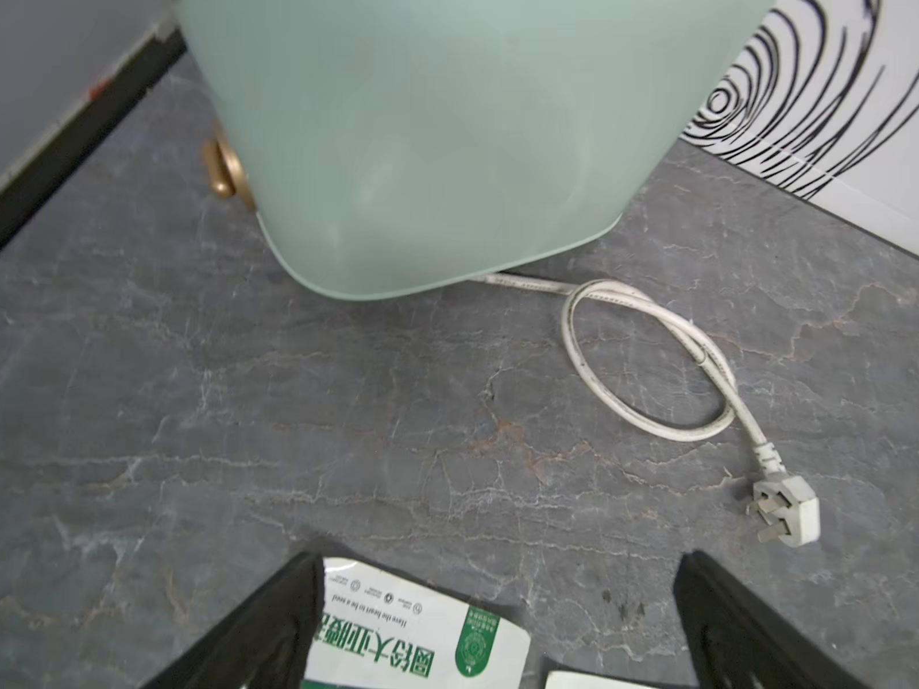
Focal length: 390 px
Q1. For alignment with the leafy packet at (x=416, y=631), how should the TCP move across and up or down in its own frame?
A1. left by 3.7 centimeters, then down by 9.9 centimeters

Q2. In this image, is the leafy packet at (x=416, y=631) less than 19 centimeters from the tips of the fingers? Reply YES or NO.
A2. YES

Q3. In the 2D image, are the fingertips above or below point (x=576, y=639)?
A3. above

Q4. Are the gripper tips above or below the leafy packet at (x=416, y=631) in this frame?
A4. above

